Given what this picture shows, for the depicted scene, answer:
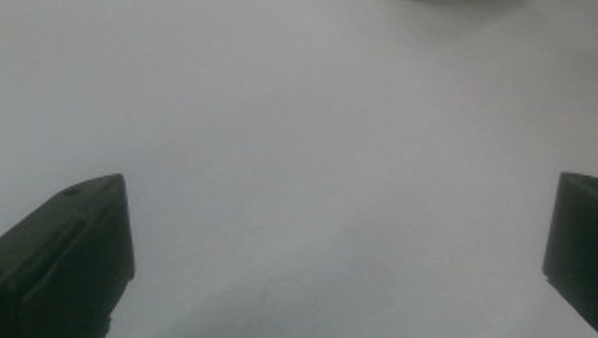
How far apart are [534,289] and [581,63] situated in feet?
0.476

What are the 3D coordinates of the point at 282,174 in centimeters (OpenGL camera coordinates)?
(-0.6, -0.2, -16.6)

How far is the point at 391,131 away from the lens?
18.8cm

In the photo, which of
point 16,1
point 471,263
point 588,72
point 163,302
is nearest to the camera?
point 163,302

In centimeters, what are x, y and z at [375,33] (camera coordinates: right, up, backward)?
(3.7, 6.6, -22.9)

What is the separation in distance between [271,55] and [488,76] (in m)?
0.102

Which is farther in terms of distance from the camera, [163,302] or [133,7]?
[133,7]

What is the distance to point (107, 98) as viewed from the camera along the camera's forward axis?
175mm

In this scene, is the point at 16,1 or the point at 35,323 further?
the point at 16,1

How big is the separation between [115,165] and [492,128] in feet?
0.491

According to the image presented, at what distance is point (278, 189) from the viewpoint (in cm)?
16.1

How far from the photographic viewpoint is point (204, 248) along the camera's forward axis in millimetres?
143

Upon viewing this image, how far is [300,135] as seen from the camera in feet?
0.587

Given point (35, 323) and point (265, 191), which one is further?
point (265, 191)

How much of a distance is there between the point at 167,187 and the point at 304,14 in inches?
4.75

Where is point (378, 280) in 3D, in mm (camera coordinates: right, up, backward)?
(24, -34, -145)

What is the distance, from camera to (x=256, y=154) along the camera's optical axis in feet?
0.556

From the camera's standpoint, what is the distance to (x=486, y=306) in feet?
0.476

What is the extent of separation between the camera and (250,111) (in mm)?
183

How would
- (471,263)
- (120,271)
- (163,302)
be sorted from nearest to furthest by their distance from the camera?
(120,271) < (163,302) < (471,263)

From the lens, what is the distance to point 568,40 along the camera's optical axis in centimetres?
25.4

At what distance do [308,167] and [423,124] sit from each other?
0.183 feet
